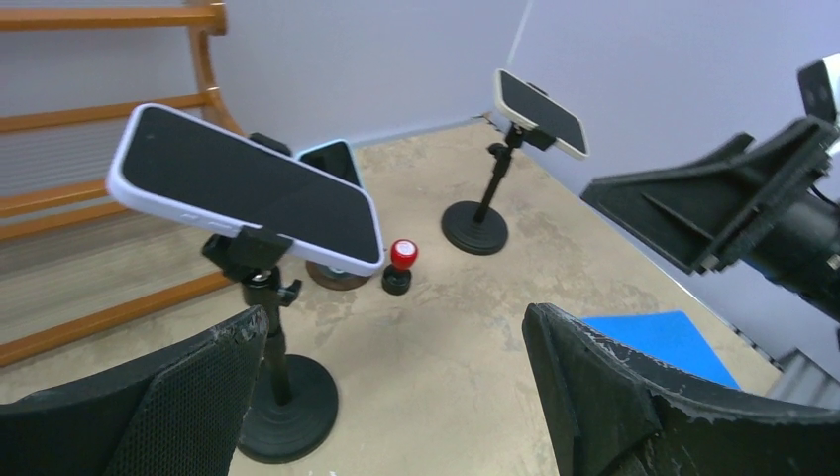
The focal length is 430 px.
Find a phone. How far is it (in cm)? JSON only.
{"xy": [193, 176], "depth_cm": 21.4}
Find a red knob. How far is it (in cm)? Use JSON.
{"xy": [403, 248], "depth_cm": 53.4}
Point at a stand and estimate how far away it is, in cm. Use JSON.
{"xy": [292, 412], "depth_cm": 42.6}
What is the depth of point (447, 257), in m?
0.647
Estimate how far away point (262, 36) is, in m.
0.575
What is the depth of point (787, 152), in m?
0.222
